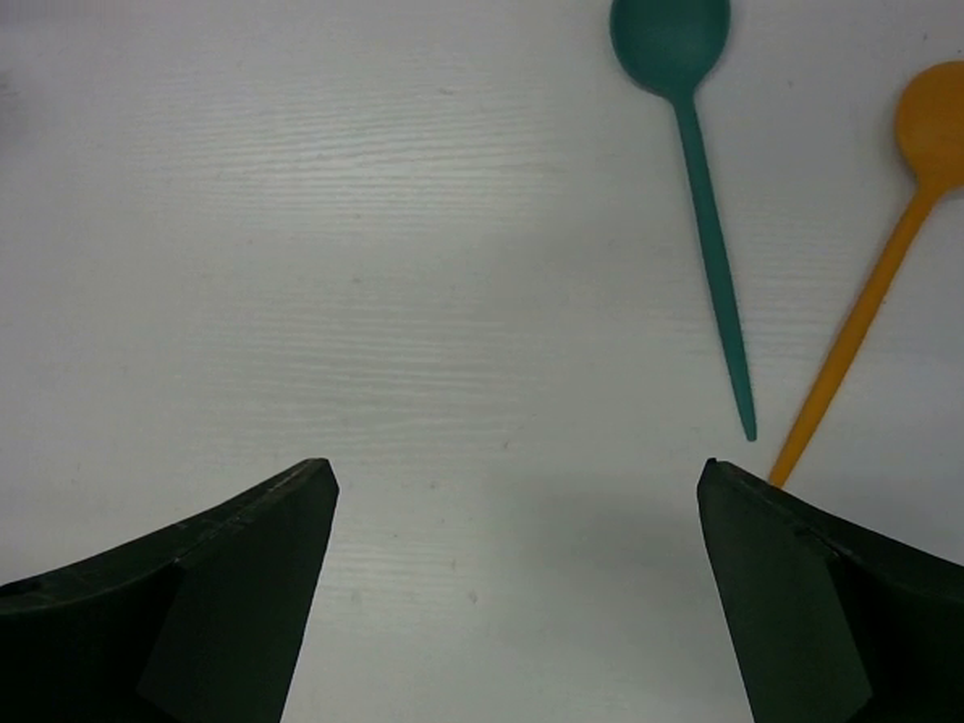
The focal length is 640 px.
<question>Stitching this image onto the right end of a panorama, would the teal spoon at [699, 178] sit nearer the stitch line than the far edge?</question>
<answer>No</answer>
<question>To pass between the teal spoon at [699, 178] and the orange spoon at [906, 243] without going around either, which side of the orange spoon at [906, 243] should the fingers skim past, left or right?</question>
<answer>Left</answer>
<question>Suppose the image were accidentally flipped left-to-right. On which side of centre would the orange spoon at [906, 243] then be, left or right?</question>
<answer>Left</answer>
